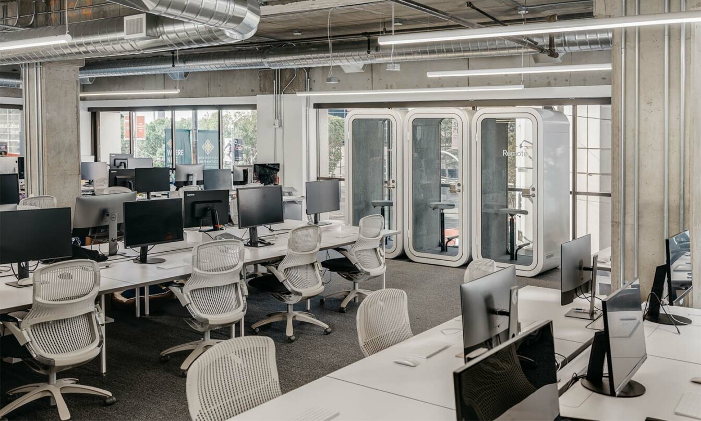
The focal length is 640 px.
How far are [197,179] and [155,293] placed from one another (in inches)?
201

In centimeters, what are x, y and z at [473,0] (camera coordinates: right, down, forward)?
(152, -258, 788)

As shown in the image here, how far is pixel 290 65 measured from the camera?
33.8ft

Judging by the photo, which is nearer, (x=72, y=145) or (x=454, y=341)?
(x=454, y=341)

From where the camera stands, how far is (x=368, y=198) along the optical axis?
33.9ft

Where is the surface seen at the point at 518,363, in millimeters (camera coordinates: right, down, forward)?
(556, 506, 2117)

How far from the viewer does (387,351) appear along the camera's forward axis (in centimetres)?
346

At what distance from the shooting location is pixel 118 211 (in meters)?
6.07

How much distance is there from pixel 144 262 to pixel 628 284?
410 centimetres

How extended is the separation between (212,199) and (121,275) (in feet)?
5.54

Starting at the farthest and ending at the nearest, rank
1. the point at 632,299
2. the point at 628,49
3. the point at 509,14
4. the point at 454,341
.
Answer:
the point at 509,14 → the point at 628,49 → the point at 454,341 → the point at 632,299

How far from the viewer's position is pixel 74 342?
4.19 metres

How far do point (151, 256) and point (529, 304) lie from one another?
3.41 meters

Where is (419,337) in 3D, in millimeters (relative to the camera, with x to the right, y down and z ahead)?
(400, 741, 3727)

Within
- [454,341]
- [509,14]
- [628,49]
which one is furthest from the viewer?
[509,14]

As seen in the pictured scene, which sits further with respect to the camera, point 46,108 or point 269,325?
point 46,108

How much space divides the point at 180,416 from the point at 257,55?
7.33 m

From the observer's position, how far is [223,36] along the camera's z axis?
22.4 ft

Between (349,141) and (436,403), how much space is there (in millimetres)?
7543

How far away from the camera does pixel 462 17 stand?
356 inches

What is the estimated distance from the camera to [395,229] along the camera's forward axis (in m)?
10.1

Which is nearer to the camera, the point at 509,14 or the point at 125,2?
the point at 125,2

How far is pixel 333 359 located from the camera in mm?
5434
